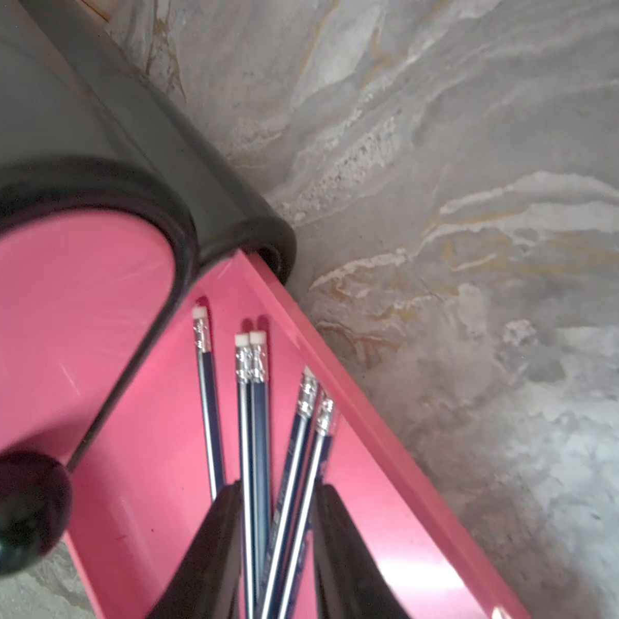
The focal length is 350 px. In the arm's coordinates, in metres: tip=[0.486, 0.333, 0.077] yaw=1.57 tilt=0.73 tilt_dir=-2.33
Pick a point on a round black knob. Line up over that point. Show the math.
Round black knob: pixel (9, 512)
Spot straight below the gripper: (347, 446)
Gap right in the image ≈ -0.061 m
Gap up in the image ≈ -0.002 m
Image right, in the arm's axes = (cos(yaw), sin(yaw)) = (cos(1.57), sin(1.57)) = (0.001, 1.000)
Image up, in the arm's axes = (-sin(yaw), cos(yaw)) = (-1.000, 0.001)
Move = gap right × image right + gap up × image up = -0.061 × (0.001, 1.000) + (-0.002) × (-1.000, 0.001) = (0.002, -0.061) m
New position = tip + move = (0.486, 0.333) + (0.002, -0.061) = (0.488, 0.272) m
Distance to move = √(0.002² + (-0.061)²) = 0.061 m
Lined up before the move (within 0.02 m)? 0.061 ≥ 0.02, so no
